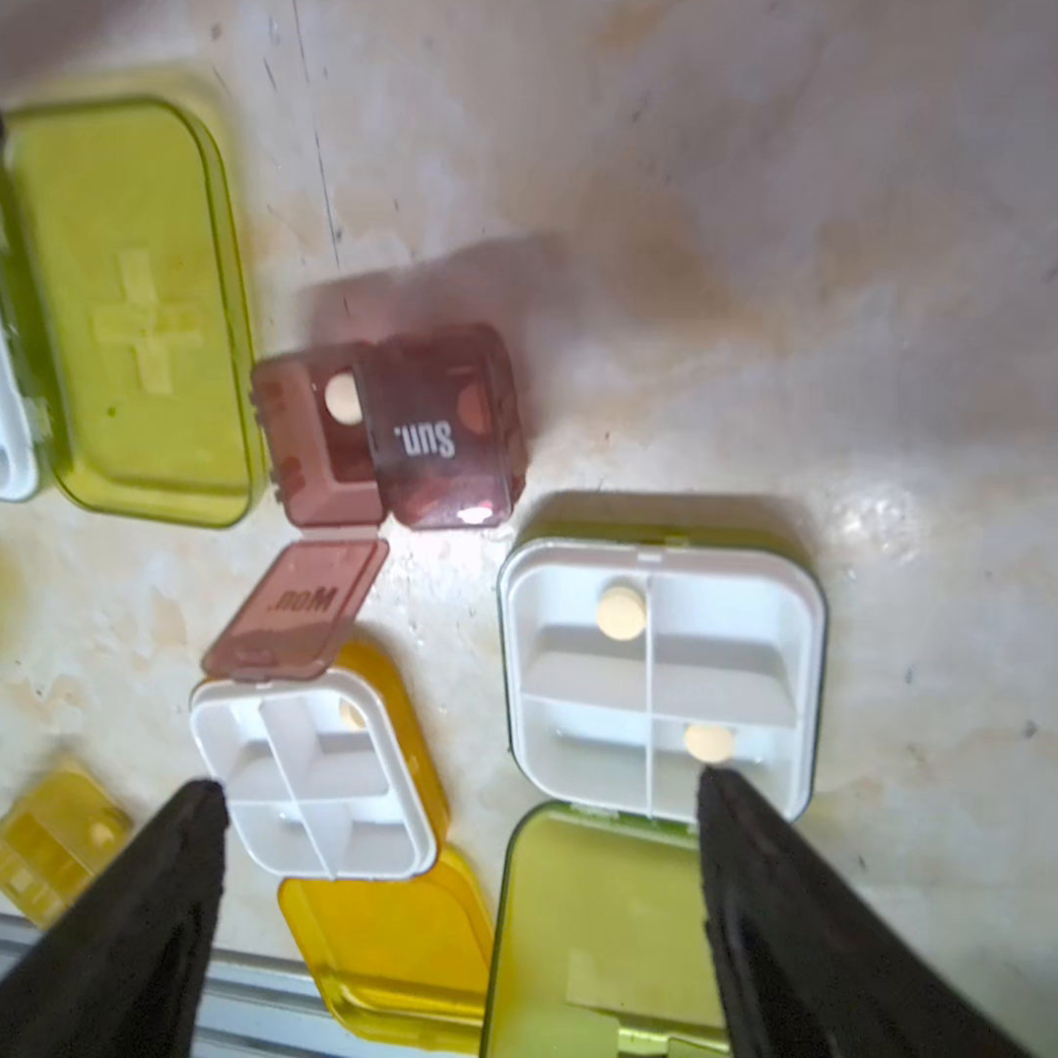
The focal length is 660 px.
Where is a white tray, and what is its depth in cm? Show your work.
Location: (658, 663)
Edges: (505, 674), (819, 691)
Size in the image = sqrt((819 - 505)**2 + (691 - 674)**2) = 314 px
Physical size ~ 6.8 cm
Distance = focal length * physical size / size in the image = 660 * 6.8 / 314 = 14.3 cm
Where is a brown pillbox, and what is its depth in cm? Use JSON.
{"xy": [391, 434], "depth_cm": 14.1}
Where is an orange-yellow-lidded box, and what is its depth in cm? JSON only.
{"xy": [321, 786], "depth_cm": 19.1}
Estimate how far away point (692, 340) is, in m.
0.14
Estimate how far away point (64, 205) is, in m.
0.17
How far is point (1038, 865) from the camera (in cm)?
15.1
